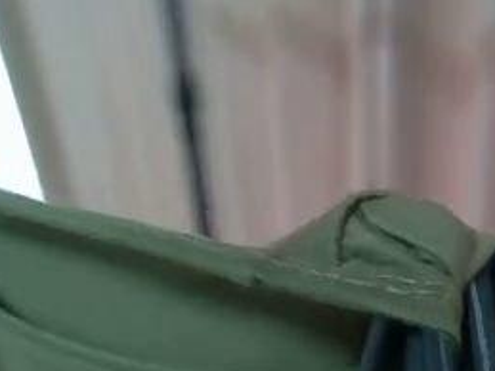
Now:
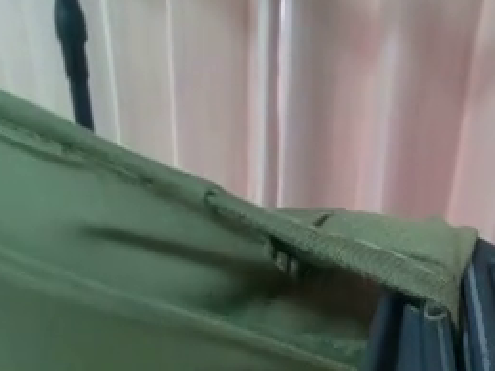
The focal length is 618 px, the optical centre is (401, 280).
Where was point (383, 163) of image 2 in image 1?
[478, 205]
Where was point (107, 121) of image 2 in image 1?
[218, 172]
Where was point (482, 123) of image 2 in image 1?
out of view
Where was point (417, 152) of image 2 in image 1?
out of view
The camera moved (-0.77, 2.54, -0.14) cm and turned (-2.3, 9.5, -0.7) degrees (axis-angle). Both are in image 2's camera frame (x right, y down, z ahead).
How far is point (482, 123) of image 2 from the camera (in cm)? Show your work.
Match in image 1: out of view, so can't triangulate
Depth by eye ≈ 76.0 cm
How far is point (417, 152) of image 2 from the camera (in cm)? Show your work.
Match in image 1: out of view, so can't triangulate
Depth by eye ≈ 81.3 cm
